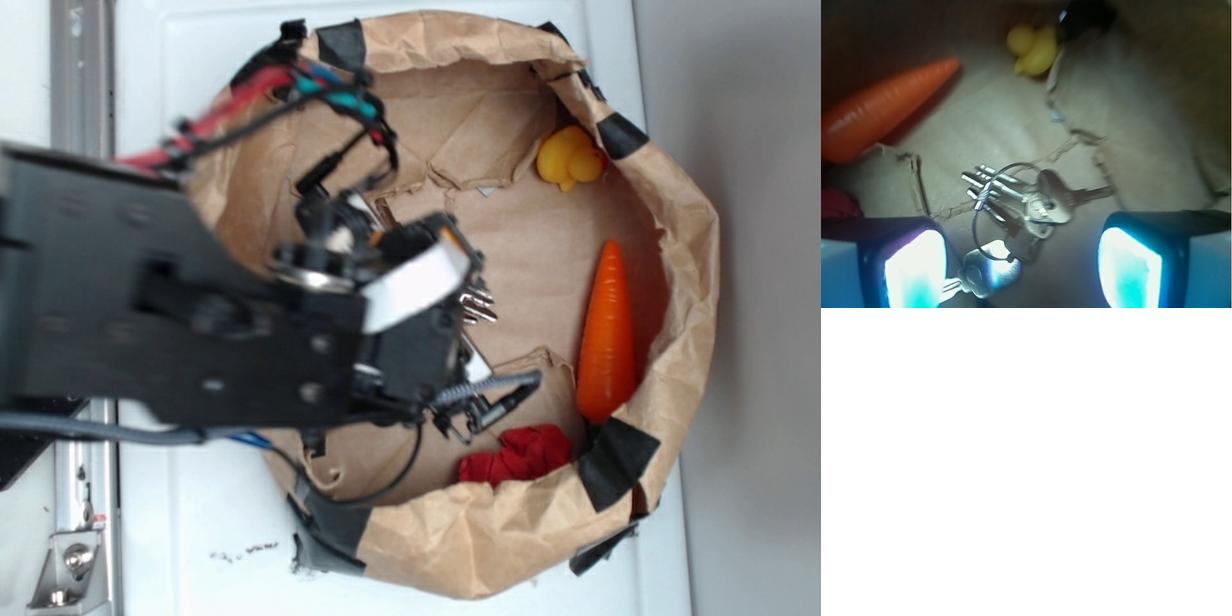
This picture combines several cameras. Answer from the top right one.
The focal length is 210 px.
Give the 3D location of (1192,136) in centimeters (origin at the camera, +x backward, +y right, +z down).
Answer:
(-13.1, 11.6, -1.4)

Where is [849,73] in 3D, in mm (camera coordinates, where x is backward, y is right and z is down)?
(-106, -90, -45)

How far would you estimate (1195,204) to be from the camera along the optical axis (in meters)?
0.127

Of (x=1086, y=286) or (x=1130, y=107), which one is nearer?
(x=1086, y=286)

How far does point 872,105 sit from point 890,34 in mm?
40

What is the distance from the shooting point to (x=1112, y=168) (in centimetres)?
13.4

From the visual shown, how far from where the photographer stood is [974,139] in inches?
5.33

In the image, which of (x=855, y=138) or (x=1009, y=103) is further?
(x=1009, y=103)

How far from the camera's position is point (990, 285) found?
10.8cm

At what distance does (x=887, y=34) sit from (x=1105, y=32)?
0.446 feet

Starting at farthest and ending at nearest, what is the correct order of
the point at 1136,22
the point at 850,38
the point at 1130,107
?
the point at 1130,107 > the point at 1136,22 > the point at 850,38

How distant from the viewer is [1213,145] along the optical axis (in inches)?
4.71

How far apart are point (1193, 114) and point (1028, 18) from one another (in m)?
0.123

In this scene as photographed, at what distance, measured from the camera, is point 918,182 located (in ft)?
0.402

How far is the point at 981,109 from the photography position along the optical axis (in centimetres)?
14.1

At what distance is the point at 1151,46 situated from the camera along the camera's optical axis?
13.1 centimetres

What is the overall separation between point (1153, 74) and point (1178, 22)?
0.127 ft

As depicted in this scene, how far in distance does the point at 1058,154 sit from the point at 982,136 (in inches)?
1.96

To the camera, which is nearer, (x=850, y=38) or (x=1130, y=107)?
(x=850, y=38)

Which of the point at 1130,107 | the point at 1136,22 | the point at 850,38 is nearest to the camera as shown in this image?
the point at 850,38

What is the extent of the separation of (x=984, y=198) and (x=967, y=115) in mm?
56

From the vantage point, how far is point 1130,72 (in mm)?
144

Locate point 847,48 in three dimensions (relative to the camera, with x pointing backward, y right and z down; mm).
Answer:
(-99, -86, -56)
